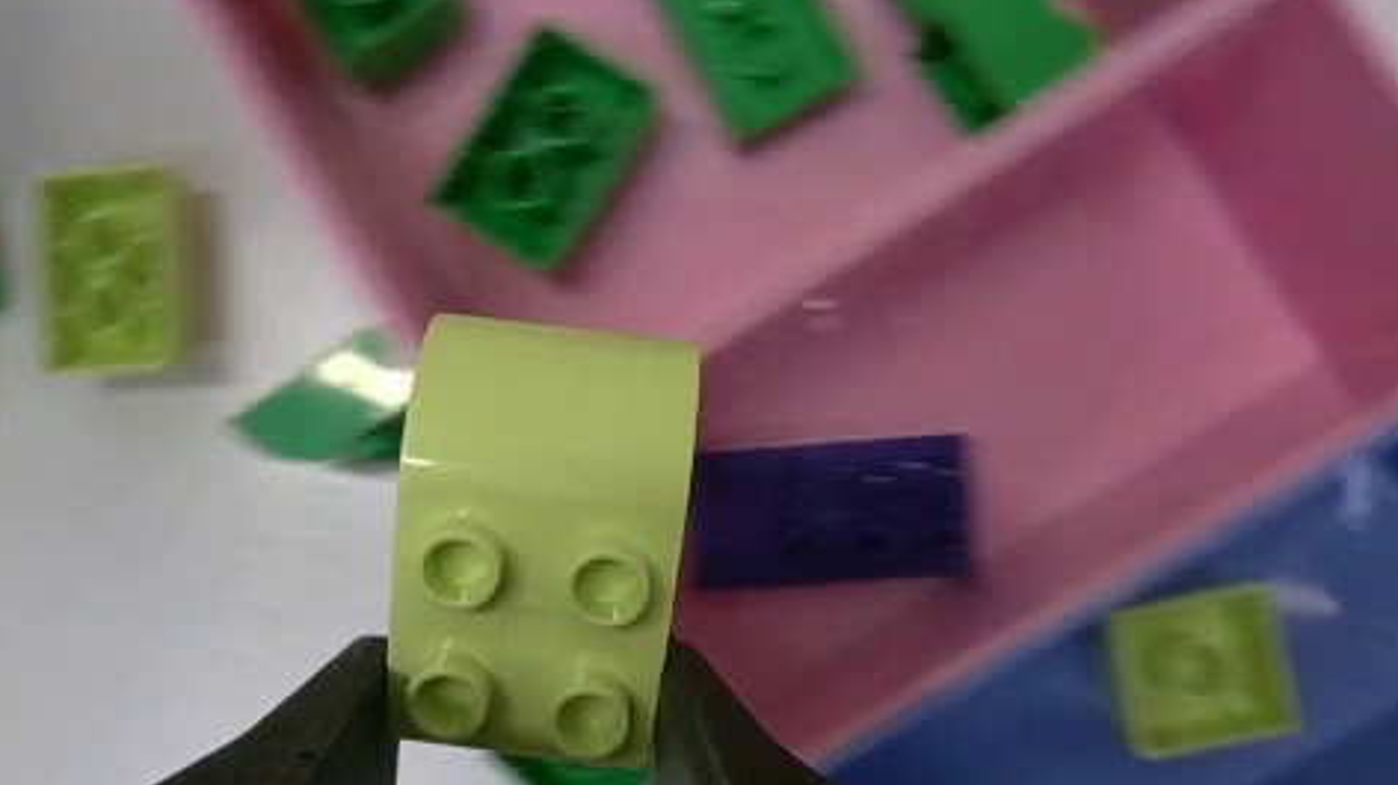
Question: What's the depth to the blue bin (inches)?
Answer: Roughly 10.0 in.

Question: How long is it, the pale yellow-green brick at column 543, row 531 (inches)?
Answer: Roughly 1.9 in.

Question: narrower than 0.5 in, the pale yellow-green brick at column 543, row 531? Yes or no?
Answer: No.

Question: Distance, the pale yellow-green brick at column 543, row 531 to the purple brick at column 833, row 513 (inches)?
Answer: Roughly 5.7 in.

